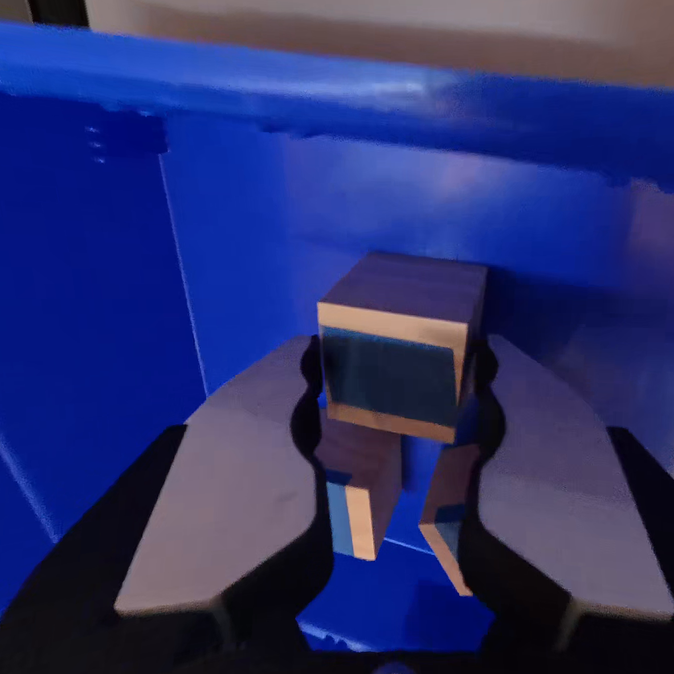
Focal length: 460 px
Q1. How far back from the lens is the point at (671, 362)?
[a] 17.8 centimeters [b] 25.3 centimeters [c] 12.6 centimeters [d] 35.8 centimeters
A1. c

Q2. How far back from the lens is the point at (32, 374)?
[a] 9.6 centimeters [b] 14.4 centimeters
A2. b

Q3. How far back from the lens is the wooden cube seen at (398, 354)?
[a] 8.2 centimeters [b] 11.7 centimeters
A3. b

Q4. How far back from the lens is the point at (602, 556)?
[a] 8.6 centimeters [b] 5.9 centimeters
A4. b

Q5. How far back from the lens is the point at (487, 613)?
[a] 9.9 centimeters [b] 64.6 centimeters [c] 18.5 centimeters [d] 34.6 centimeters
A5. c

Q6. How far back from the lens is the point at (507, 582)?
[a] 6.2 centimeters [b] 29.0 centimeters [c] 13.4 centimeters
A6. a

